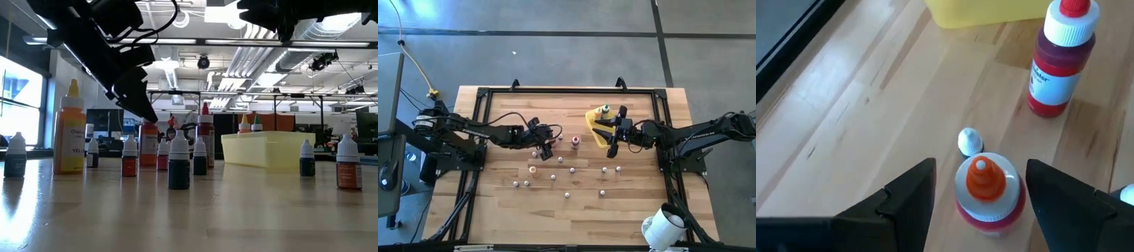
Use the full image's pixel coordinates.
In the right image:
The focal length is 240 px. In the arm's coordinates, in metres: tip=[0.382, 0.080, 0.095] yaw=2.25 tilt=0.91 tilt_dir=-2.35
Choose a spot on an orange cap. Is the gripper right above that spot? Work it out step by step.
Orange cap: pixel (982, 188)
Spot straight below the gripper: (985, 171)
Error right in the image ≈ -0.001 m
Error up in the image ≈ -0.008 m
Image right, in the arm's axes = (cos(yaw), sin(yaw)) = (cos(2.25), sin(2.25)) = (-0.628, 0.778)
Image up, in the arm's axes = (-sin(yaw), cos(yaw)) = (-0.778, -0.628)
Move = error right × image right + error up × image up = -0.001 × (-0.628, 0.778) + (-0.008) × (-0.778, -0.628) = (0.007, 0.004) m
Goal = tip + move = (0.382, 0.080) + (0.007, 0.004) = (0.389, 0.084) m
Distance to move = √(0.007² + 0.004²) = 0.008 m
Lined up (within 0.02 m)? 0.008 < 0.02, so yes
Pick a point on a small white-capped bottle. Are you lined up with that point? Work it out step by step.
Small white-capped bottle: pixel (969, 139)
Spot straight below the gripper: (985, 171)
Error right in the image ≈ -0.012 m
Error up in the image ≈ 0.043 m
Image right, in the arm's axes = (cos(yaw), sin(yaw)) = (cos(2.25), sin(2.25)) = (-0.628, 0.778)
Image up, in the arm's axes = (-sin(yaw), cos(yaw)) = (-0.778, -0.628)
Move = error right × image right + error up × image up = -0.012 × (-0.628, 0.778) + 0.043 × (-0.778, -0.628) = (-0.026, -0.036) m
Goal = tip + move = (0.382, 0.080) + (-0.026, -0.036) = (0.356, 0.044) m
Distance to move = √((-0.026)² + (-0.036)²) = 0.044 m
Lined up (within 0.02 m)? 0.044 ≥ 0.02, so no
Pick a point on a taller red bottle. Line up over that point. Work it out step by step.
Taller red bottle: pixel (1058, 59)
Spot straight below the gripper: (985, 171)
Error right in the image ≈ 0.048 m
Error up in the image ≈ 0.073 m
Image right, in the arm's axes = (cos(yaw), sin(yaw)) = (cos(2.25), sin(2.25)) = (-0.628, 0.778)
Image up, in the arm's axes = (-sin(yaw), cos(yaw)) = (-0.778, -0.628)
Move = error right × image right + error up × image up = 0.048 × (-0.628, 0.778) + 0.073 × (-0.778, -0.628) = (-0.087, -0.008) m
Goal = tip + move = (0.382, 0.080) + (-0.087, -0.008) = (0.295, 0.072) m
Distance to move = √((-0.087)² + (-0.008)²) = 0.087 m
Lined up before moving (within 0.02 m)? 0.087 ≥ 0.02, so no
